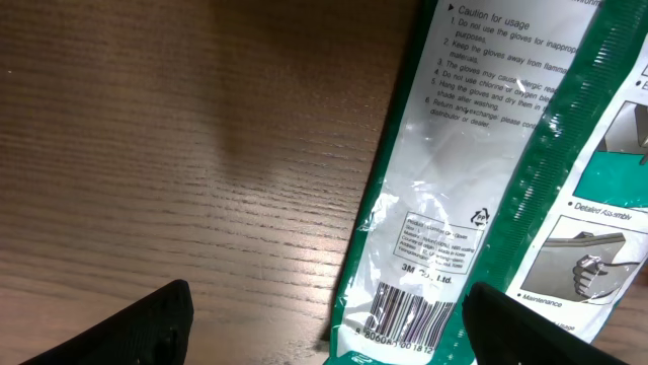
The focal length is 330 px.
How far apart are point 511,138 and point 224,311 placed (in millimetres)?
154

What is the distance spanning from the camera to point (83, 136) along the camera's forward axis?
0.441ft

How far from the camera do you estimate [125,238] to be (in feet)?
0.495

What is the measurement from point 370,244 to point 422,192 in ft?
0.108

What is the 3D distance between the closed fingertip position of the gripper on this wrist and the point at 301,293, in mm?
73

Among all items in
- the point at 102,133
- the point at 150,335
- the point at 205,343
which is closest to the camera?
the point at 150,335

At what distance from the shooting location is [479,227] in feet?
0.449

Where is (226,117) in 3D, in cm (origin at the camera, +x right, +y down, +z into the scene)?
(-4.1, -2.7, 13.3)

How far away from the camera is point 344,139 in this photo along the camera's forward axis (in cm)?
13.8

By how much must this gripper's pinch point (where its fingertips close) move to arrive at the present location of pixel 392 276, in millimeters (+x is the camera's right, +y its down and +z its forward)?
(30, 8, 52)

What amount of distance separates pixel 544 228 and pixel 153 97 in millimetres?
168

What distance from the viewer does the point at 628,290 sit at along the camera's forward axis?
0.559ft

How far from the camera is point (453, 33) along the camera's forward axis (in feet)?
0.381

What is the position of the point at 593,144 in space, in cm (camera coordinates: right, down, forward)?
(10.2, -1.5, 12.4)

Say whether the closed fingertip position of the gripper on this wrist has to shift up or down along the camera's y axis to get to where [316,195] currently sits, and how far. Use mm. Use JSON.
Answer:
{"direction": "up", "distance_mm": 28}

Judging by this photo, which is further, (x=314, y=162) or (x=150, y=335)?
(x=314, y=162)

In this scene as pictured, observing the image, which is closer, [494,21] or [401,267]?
[494,21]

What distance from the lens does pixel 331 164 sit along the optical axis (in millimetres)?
142

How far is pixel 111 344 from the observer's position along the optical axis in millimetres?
65

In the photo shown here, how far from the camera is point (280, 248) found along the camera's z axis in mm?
155

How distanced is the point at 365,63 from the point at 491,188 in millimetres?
71

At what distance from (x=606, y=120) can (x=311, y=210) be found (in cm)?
12.0

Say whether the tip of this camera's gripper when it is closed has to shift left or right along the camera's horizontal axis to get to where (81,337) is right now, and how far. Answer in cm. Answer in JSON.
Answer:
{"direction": "left", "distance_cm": 4.7}

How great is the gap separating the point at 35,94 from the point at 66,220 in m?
0.055

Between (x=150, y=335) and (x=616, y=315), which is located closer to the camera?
(x=150, y=335)

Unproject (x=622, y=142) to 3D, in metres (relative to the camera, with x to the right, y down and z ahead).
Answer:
(0.112, -0.015, 0.123)

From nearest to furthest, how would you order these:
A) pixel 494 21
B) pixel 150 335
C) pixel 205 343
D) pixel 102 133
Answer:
1. pixel 150 335
2. pixel 494 21
3. pixel 102 133
4. pixel 205 343
